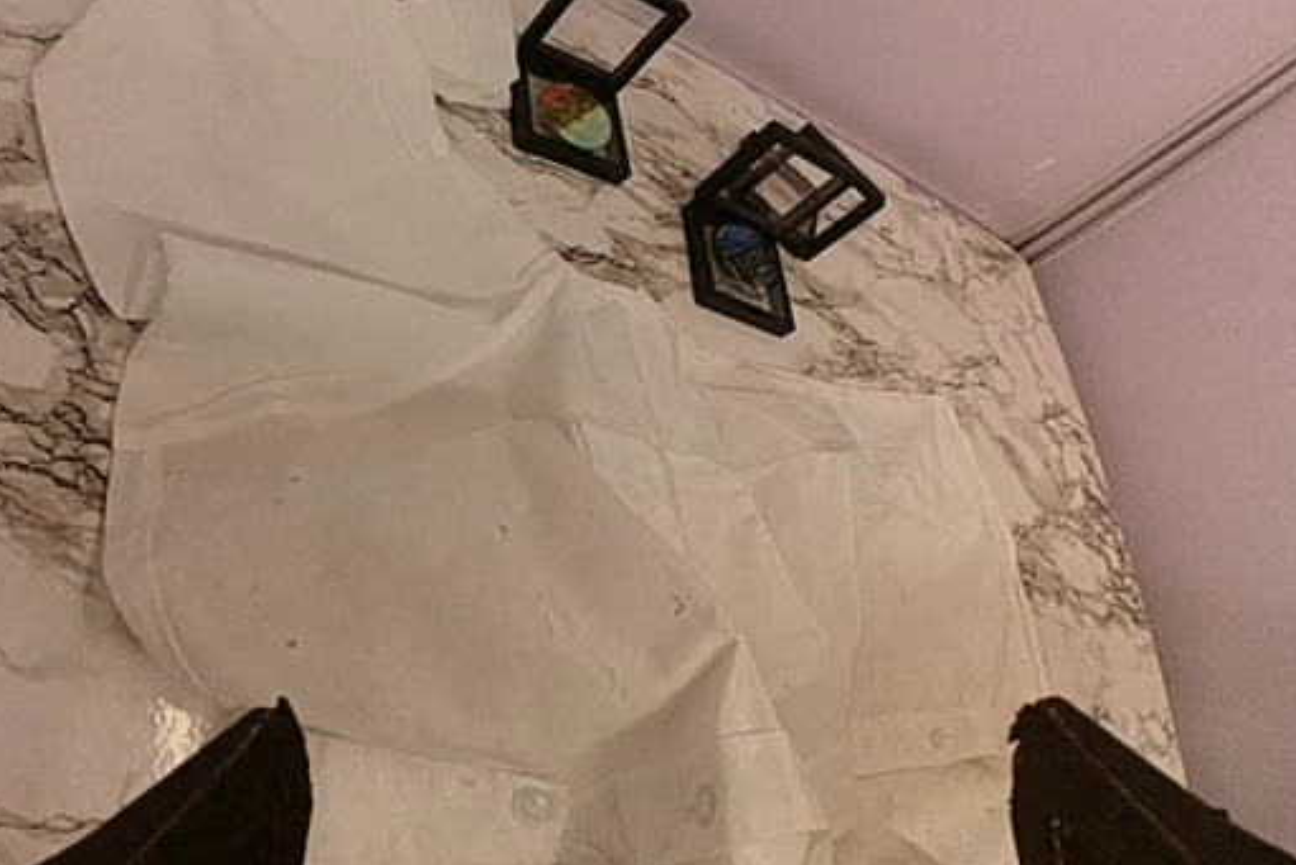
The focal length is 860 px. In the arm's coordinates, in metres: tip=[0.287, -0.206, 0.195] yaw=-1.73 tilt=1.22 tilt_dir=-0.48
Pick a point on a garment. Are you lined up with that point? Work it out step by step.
Garment: at (625, 612)
Spot straight below the gripper: (254, 804)
Gap right in the picture: about 0.070 m
Gap up in the picture: about 0.060 m
Picture right, in the arm's axes = (cos(yaw), sin(yaw)) = (cos(-1.73), sin(-1.73)) = (-0.159, -0.987)
Picture up, in the arm's axes = (-sin(yaw), cos(yaw)) = (0.987, -0.159)
Move = gap right * picture right + gap up * picture up = 0.070 * (-0.159, -0.987) + 0.060 * (0.987, -0.159) = (0.048, -0.079) m
Goal = tip + move = (0.287, -0.206) + (0.048, -0.079) = (0.335, -0.285) m
Distance to move = sqrt(0.048^2 + (-0.079)^2) = 0.092 m
Lined up (within 0.02 m)? 0.092 >= 0.02, so no
